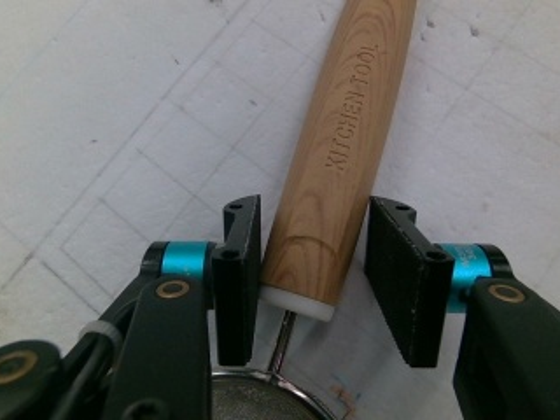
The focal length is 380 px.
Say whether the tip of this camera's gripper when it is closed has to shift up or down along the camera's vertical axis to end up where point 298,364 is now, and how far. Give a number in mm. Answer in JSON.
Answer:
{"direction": "down", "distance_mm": 36}

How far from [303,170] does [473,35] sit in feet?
0.253

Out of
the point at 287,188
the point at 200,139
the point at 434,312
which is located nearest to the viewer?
the point at 434,312

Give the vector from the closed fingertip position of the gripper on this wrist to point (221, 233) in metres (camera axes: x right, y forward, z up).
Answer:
(-0.027, 0.002, 0.000)

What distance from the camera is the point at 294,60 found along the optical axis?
0.126 meters

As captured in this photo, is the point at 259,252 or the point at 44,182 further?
the point at 44,182

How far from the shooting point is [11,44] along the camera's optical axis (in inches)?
5.37

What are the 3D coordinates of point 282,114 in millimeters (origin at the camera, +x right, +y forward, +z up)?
(1, 122, 31)

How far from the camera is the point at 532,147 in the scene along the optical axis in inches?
4.45

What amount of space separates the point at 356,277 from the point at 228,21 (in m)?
0.096

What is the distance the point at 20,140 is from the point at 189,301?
10.5cm

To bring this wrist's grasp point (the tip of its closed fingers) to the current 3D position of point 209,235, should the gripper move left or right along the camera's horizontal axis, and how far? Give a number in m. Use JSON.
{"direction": "left", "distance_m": 0.031}

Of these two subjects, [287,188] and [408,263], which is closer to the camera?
[408,263]

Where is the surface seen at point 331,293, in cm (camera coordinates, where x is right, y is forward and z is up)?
(1.2, 9.2, -2.0)

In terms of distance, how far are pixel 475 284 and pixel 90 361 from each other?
0.066 m

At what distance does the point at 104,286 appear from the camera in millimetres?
114

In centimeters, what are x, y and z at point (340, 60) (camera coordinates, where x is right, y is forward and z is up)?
(1.7, 10.6, 4.2)

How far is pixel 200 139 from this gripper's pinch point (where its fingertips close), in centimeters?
4.7

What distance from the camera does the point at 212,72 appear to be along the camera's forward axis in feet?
0.417

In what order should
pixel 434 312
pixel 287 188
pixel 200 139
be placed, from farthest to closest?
pixel 200 139, pixel 287 188, pixel 434 312

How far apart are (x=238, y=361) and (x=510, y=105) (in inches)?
4.28

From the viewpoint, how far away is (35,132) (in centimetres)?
12.8

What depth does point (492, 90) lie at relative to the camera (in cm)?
11.8

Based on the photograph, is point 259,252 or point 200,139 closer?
point 259,252

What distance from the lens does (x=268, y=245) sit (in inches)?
3.75

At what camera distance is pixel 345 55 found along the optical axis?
0.105m

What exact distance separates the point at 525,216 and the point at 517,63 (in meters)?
0.049
